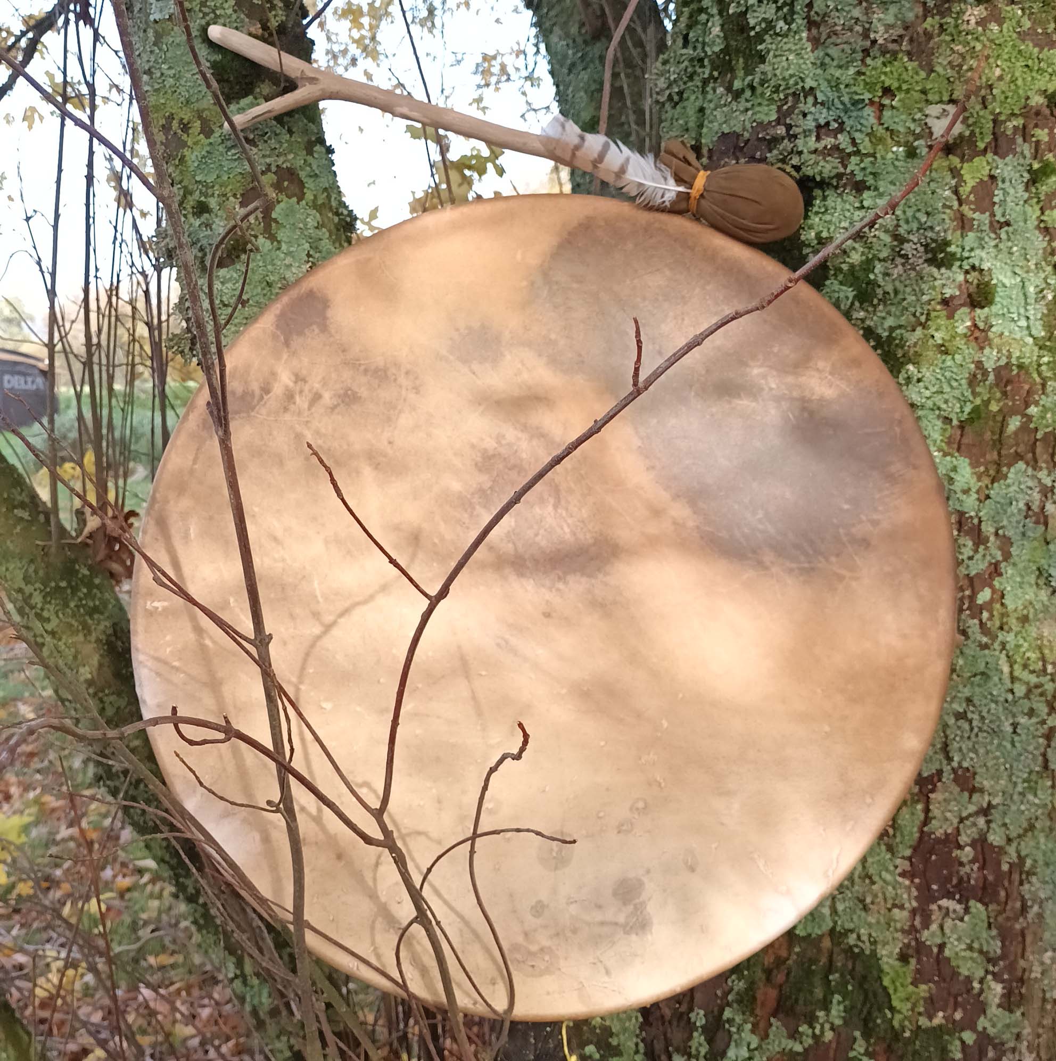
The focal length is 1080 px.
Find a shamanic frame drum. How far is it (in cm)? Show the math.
Pixel: (577, 609)
Opposite edges: (291, 291), (826, 889)
Span in the image = √((826 - 291)² + (889 - 291)²) = 802 px
Physical span ≈ 53.0 cm
Depth = focal length · physical span / span in the image = 1080 · 53.0 / 802 = 71.4 cm
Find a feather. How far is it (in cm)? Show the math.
Pixel: (612, 162)
Opposite edges: (544, 129), (675, 195)
Span in the image = √((675 - 544)² + (195 - 129)²) = 147 px
Physical span ≈ 9.6 cm
Depth = focal length · physical span / span in the image = 1080 · 9.6 / 147 = 70.5 cm
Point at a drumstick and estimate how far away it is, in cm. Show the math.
Pixel: (561, 140)
Opposite edges: (209, 38), (799, 216)
Span in the image = √((799 - 209)² + (216 - 38)²) = 616 px
Physical span ≈ 40.4 cm
Depth = focal length · physical span / span in the image = 1080 · 40.4 / 616 = 70.8 cm
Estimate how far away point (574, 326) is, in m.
0.711
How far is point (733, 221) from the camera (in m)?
0.706
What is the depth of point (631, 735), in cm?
73.6
